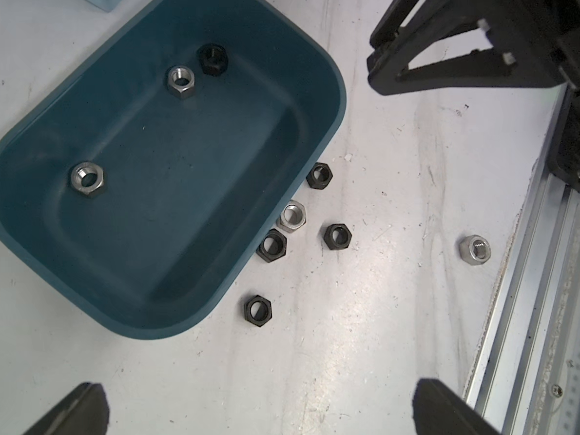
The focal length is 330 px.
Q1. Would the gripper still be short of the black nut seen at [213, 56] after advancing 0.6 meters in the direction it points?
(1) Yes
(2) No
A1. 2

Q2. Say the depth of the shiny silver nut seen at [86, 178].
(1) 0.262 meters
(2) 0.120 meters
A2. 1

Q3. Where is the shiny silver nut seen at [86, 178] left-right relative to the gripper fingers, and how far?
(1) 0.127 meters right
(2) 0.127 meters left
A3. 2

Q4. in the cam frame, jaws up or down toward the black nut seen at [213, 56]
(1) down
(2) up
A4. 2

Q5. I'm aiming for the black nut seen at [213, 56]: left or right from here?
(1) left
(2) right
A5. 1

